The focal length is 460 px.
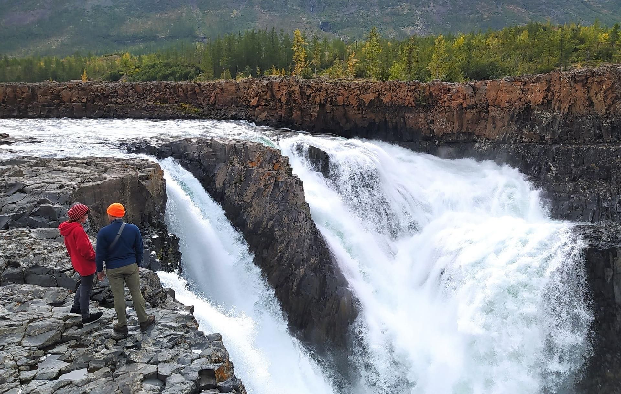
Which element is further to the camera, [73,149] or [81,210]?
[73,149]

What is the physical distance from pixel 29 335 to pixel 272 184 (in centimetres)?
1319

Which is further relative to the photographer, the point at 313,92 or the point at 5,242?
the point at 313,92

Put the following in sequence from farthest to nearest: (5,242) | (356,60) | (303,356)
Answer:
(356,60)
(303,356)
(5,242)

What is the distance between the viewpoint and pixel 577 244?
827 inches

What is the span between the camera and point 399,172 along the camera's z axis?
86.3 ft

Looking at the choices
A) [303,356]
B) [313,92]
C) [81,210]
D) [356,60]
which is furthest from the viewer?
[356,60]

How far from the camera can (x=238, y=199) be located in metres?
20.0

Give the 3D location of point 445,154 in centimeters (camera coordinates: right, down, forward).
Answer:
(949, -302, 3275)

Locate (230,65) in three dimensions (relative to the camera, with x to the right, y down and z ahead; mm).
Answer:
(-9522, -15538, 55062)

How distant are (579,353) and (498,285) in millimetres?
4076

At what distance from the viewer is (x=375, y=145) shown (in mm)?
29078

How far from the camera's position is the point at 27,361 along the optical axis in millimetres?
7086

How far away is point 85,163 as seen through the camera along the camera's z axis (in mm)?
16891

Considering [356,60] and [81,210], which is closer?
[81,210]

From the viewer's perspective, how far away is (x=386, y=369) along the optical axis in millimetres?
17344

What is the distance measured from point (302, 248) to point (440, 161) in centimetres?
1520

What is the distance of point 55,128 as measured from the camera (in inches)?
1067

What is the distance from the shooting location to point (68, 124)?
1164 inches

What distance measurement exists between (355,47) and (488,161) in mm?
43128

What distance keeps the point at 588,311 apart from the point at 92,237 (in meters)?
19.6

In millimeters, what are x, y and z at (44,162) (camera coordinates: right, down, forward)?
(-9384, -1214, 16375)

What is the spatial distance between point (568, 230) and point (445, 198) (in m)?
6.06
